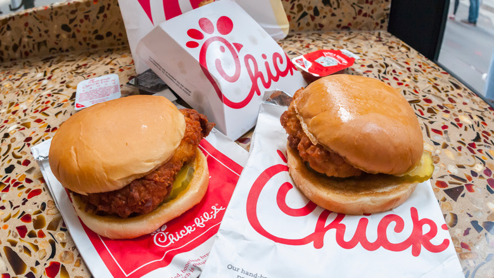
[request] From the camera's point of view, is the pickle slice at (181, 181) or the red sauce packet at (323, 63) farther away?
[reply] The more distant is the red sauce packet.
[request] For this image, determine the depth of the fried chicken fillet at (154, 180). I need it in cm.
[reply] The camera is 25.1 cm from the fried chicken fillet at (154, 180).
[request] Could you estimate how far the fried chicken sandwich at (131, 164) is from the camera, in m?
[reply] 0.242 m.
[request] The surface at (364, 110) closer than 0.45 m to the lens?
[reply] Yes.
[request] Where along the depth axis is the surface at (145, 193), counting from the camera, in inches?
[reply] 9.8 in.
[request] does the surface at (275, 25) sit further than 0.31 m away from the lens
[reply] Yes.
